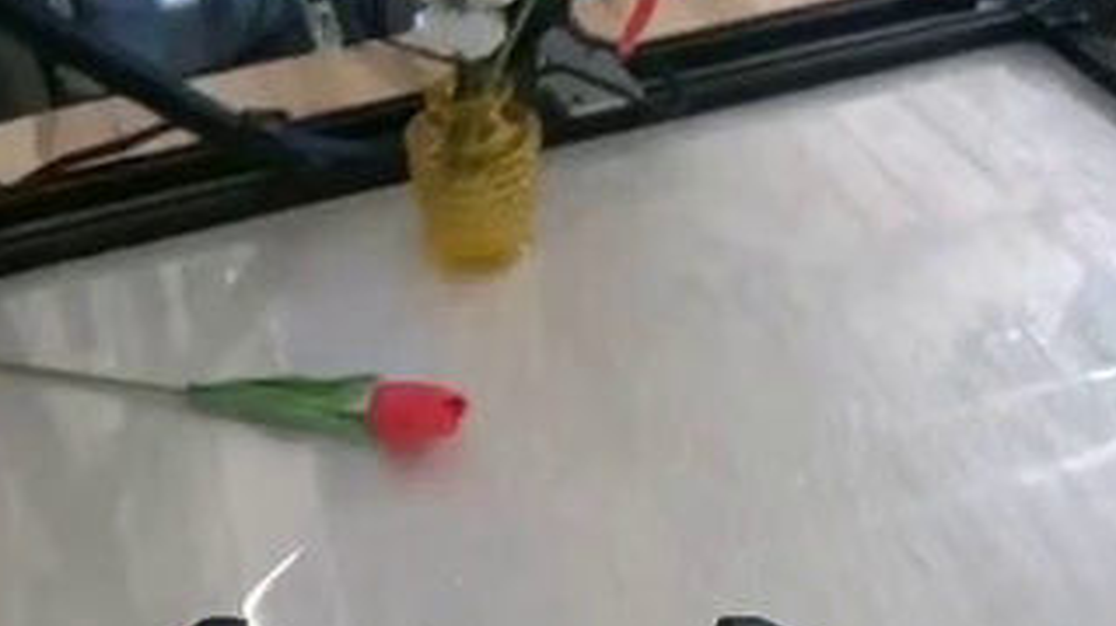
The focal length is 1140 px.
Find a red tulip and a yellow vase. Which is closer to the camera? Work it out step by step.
Red tulip: at (418, 410), depth ≈ 55.0 cm
Yellow vase: at (470, 131), depth ≈ 60.8 cm
Compare the depths: 55.0 < 60.8
Closer: red tulip
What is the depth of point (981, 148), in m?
0.68
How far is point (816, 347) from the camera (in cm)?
58.6
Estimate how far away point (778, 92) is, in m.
0.74
